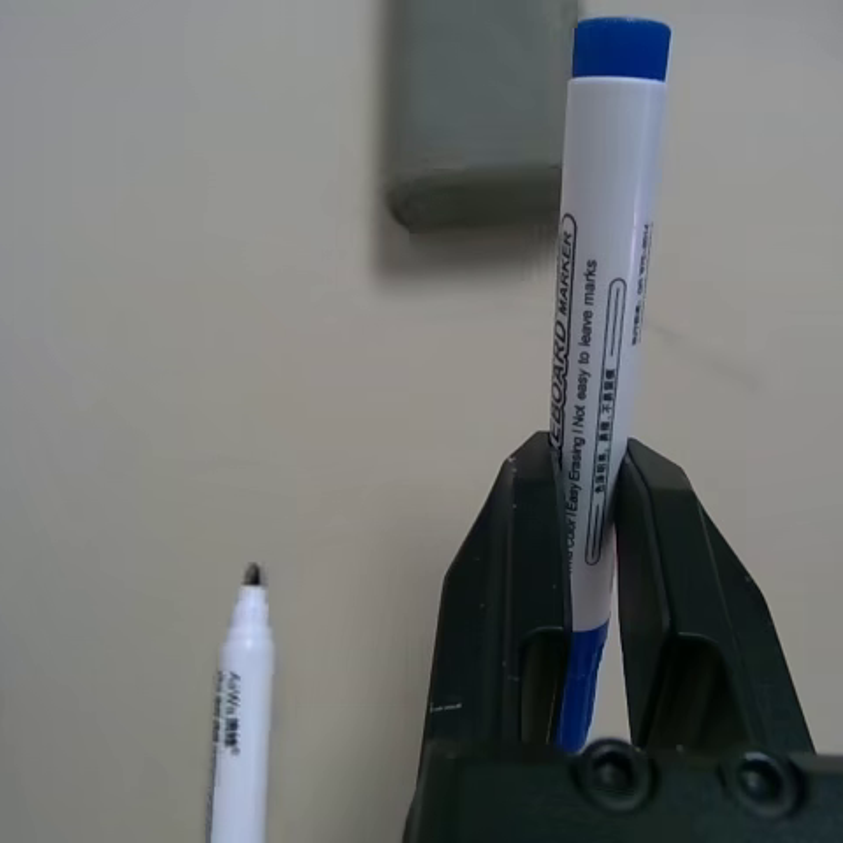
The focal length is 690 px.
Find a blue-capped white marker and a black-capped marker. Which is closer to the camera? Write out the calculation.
Blue-capped white marker: pixel (599, 299), depth ~ 10.3 cm
Black-capped marker: pixel (237, 705), depth ~ 17.5 cm
Compare the depths: 10.3 < 17.5
Closer: blue-capped white marker
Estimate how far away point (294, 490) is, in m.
0.204
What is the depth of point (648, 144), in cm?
9.5
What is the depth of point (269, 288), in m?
0.221
